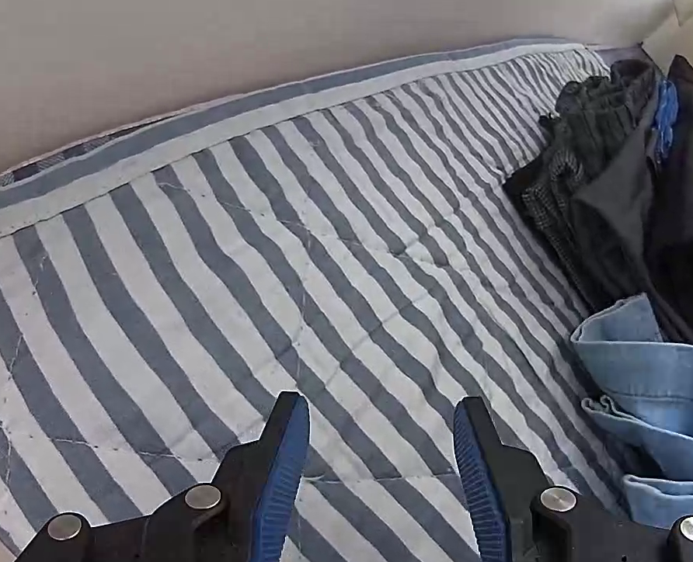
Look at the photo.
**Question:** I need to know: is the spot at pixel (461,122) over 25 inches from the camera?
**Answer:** no

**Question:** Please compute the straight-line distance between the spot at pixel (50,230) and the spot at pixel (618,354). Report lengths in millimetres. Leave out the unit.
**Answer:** 278

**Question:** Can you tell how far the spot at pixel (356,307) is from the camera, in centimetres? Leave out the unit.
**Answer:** 21.4

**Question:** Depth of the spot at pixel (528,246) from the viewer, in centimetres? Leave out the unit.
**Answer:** 30.5

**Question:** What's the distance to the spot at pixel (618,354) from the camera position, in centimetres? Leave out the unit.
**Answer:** 23.2

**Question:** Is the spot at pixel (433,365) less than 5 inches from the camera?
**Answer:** no

